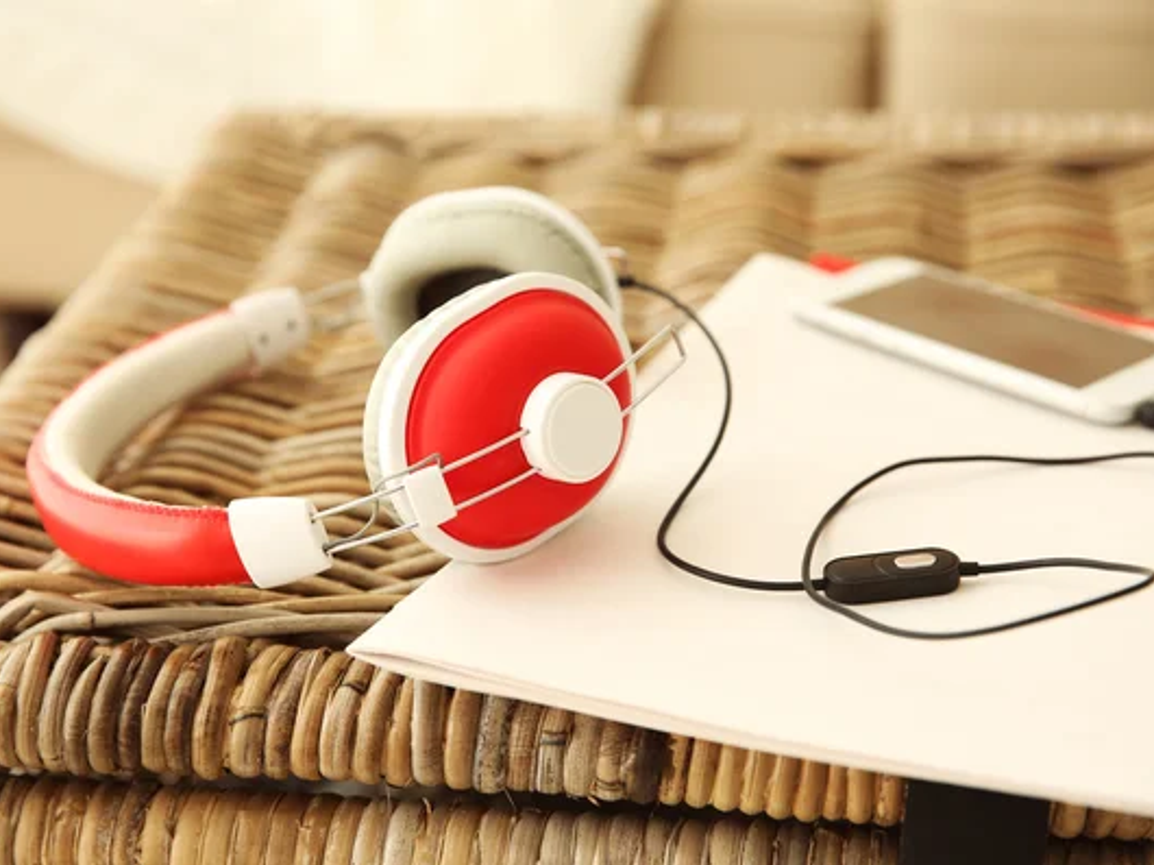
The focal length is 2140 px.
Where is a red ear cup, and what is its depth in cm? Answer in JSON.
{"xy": [488, 404], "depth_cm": 55.3}
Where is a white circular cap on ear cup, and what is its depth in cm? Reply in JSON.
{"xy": [571, 428], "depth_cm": 55.6}
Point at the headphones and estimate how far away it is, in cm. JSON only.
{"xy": [432, 410], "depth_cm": 54.9}
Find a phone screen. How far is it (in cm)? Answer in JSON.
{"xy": [1007, 330], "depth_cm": 68.6}
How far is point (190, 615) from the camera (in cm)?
58.6
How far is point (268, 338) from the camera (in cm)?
71.1
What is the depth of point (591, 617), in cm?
55.4
